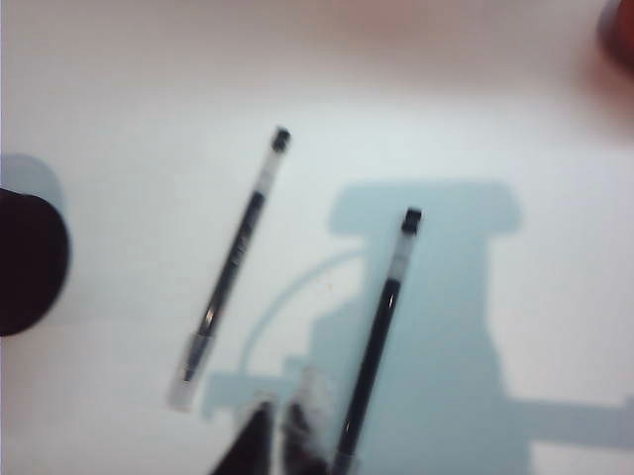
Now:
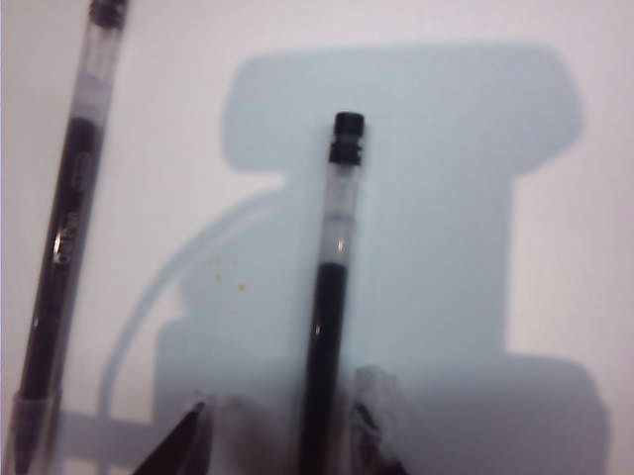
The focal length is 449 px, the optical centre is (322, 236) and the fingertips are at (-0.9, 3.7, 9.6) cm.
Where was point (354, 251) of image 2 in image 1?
[405, 276]
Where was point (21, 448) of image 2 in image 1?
[190, 363]
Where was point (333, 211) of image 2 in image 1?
[399, 254]
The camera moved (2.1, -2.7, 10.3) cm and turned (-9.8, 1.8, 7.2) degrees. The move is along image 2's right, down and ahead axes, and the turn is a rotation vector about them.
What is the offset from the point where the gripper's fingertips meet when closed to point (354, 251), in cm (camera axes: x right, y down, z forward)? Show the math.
Same point in image 1: (405, 276)
Lens distortion: small
Without the rotation = (405, 276) rotated by (9.8, -1.8, -7.2) degrees = (390, 189)
Disparity in y = 189 - 251 = -62 px
Pixels from centre = 189 - 236 = -47 px
Depth = (focal length × move down - pixels from centre × move ahead) / disparity = (449 × (-2.7) - (-47) × 10.3) / (-62) = (-1212.3 - (-484.1)) / (-62) = -728.2 / (-62) = 11.7 cm
Right of the camera = (x - centre x) × depth / focal length = (354 - 322) × 11.7 / 449 = 0.8 cm
Down from the camera = (y - centre y) × depth / focal length = (251 - 236) × 11.7 / 449 = 0.4 cm
Offset = (right, down, depth) - fingertips = (0.8, 0.4, 11.7) - (-0.9, 3.7, 9.6) = (1.7, -3.3, 2.1) cm
Between the fingers? no
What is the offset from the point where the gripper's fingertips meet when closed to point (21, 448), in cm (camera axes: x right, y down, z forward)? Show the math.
Same point in image 1: (190, 363)
Lens distortion: small
Without the rotation = (190, 363) rotated by (9.8, -1.8, -7.2) degrees = (191, 300)
Disparity in x = 191 - 21 = 170 px
Pixels from centre = 191 - 322 = -131 px
Depth = (focal length × move right - pixels from centre × move ahead) / disparity = (449 × 2.1 - (-131) × 10.3) / 170 = (942.9 - (-1349.3)) / 170 = 2292.2 / 170 = 13.5 cm
Right of the camera = (x - centre x) × depth / focal length = (21 - 322) × 13.5 / 449 = -9.1 cm
Down from the camera = (y - centre y) × depth / focal length = (448 - 236) × 13.5 / 449 = 6.4 cm
Offset = (right, down, depth) - fingertips = (-9.1, 6.4, 13.5) - (-0.9, 3.7, 9.6) = (-8.2, 2.7, 3.9) cm
Between the fingers? no
